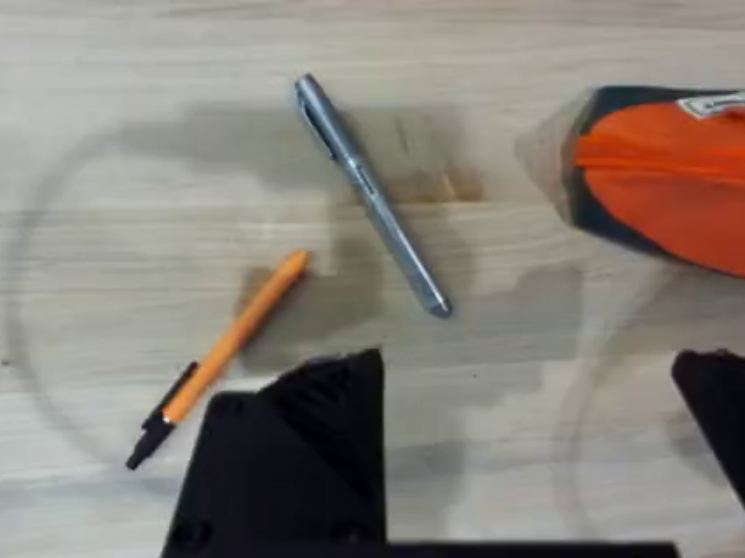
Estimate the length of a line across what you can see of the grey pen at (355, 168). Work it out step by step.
Actual size ≈ 14.3 cm
Opposite edges: (299, 79), (448, 315)
Size in pixels = √((448 − 299)² + (315 − 79)²) = 279 px
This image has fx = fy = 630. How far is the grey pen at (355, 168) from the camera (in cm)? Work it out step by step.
Depth = focal length × actual size ÷ size in pixels = 630 × 14.3 ÷ 279 = 32.3 cm
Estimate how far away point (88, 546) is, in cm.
34.4
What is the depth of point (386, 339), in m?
0.35
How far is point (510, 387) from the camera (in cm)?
36.8
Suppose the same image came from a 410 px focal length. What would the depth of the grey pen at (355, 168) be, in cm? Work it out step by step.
Depth = focal length × actual size ÷ size in pixels = 410 × 14.3 ÷ 279 = 21.0 cm
